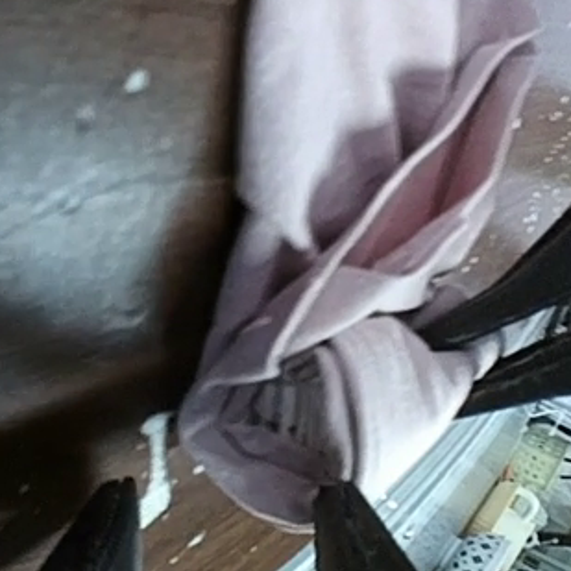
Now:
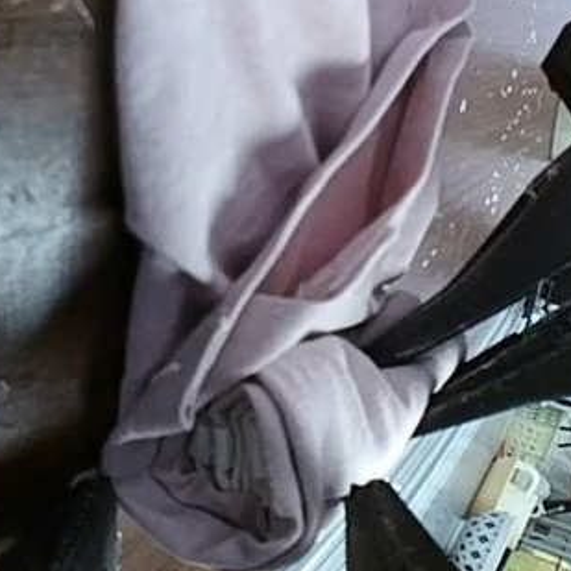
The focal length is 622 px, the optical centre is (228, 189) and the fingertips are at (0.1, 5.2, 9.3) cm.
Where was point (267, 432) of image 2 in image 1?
[331, 395]
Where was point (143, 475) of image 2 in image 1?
[210, 425]
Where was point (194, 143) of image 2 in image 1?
[306, 124]
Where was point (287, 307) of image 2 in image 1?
[368, 279]
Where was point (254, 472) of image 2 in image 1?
[316, 431]
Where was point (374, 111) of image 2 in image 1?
[453, 114]
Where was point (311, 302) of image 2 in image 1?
[390, 276]
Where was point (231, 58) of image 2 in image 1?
[341, 53]
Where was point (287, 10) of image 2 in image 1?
[390, 15]
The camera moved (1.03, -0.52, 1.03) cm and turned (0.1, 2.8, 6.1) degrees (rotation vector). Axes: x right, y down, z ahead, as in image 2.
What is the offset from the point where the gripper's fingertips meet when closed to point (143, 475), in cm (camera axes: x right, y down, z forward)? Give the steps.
Match in image 1: (210, 425)
Lens distortion: too large to triangulate
Estimated depth ≈ 9.0 cm
Right of the camera ≈ -1.3 cm
Down from the camera ≈ 4.5 cm
Offset = (right, down, depth) - fingertips = (-1.3, 4.5, 9.0) - (0.1, 5.2, 9.3) = (-1.4, -0.7, -0.3) cm
Is that point where the fingertips would close? yes
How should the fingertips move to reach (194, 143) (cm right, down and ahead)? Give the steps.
Match in image 1: (306, 124)
Lens distortion: small
With the camera's turn undone = (306, 124) rotated by (-0.1, -2.8, -6.1) degrees = (268, 119)
Parallax in x = 268 - 194 = 74 px
Pixels from centre = 268 - 228 = 40 px
Depth = (focal length * move right - pixels from centre * move ahead) / parallax = (622 * 1.03 - 40 * 1.03) / 74 = (640.66 - 41.2) / 74 = 599.46 / 74 = 8.1 cm
Right of the camera = (x - centre x) * depth / focal length = (194 - 228) * 8.1 / 622 = -0.4 cm
Down from the camera = (y - centre y) * depth / focal length = (143 - 189) * 8.1 / 622 = -0.6 cm
Offset = (right, down, depth) - fingertips = (-0.4, -0.6, 8.1) - (0.1, 5.2, 9.3) = (-0.5, -5.8, -1.2) cm
Is that point where the fingertips would close? no
